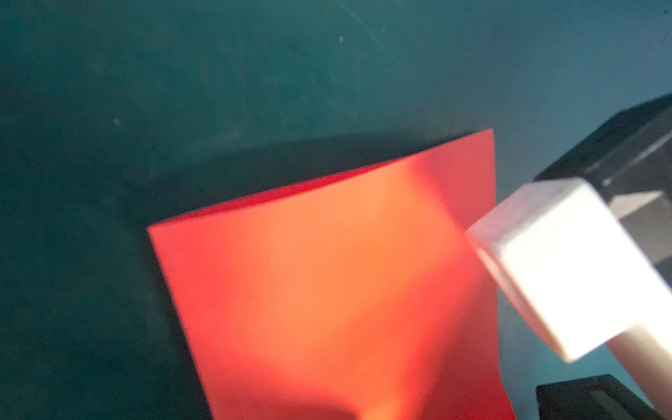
**I need to know: is the spot at pixel 157,201 over 10 centimetres from the camera? Return a boolean.**
false

**Camera-to-spot at pixel 602,146 range?**
6.4 centimetres or so.

**Camera-to-spot at pixel 126,359 range?**
6.2 centimetres or so.

**Give me the depth of the spot at pixel 354,319.**
Somewhere near 8.3 centimetres.

**If I'm looking through this camera, how far away is the spot at pixel 364,236?**
Estimated at 8.2 centimetres.

